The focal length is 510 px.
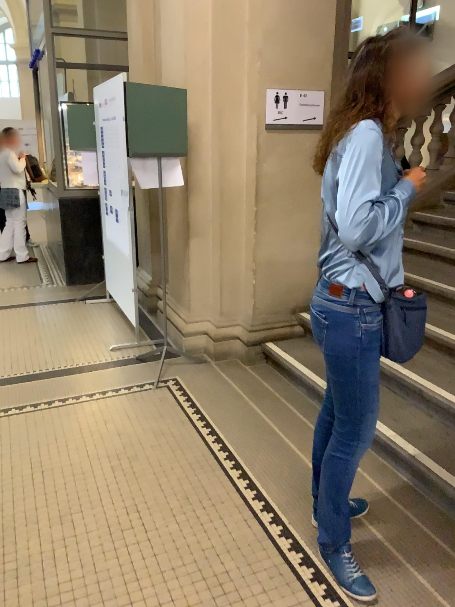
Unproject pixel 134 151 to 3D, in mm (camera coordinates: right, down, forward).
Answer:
(-595, -980, 3302)

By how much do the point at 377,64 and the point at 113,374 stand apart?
2.58m

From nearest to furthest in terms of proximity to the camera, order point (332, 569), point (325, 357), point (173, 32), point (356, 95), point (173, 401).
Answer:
point (356, 95)
point (325, 357)
point (332, 569)
point (173, 401)
point (173, 32)

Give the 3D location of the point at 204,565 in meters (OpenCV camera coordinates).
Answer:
(-0.08, 0.97, 1.91)

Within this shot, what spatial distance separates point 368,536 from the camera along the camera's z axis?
6.76ft

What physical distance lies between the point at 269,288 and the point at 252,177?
766 mm

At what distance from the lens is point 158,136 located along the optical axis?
10.4 feet

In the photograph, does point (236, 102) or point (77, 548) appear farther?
point (236, 102)

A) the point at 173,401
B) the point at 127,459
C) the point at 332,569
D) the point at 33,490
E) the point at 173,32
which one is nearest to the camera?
the point at 332,569

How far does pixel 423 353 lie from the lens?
302 cm

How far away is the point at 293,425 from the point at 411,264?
64.8 inches

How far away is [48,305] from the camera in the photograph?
16.2ft

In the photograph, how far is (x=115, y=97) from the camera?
11.8 ft

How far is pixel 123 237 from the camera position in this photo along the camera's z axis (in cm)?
387

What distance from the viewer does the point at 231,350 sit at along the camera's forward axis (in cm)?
377

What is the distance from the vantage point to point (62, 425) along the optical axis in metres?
2.84

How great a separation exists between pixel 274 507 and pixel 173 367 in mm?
1554

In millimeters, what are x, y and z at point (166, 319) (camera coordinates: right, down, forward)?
(-504, 131, 4231)

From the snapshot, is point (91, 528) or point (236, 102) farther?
point (236, 102)

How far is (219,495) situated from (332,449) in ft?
2.33

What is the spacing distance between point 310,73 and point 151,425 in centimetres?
238

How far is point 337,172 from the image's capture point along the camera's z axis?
4.93 feet
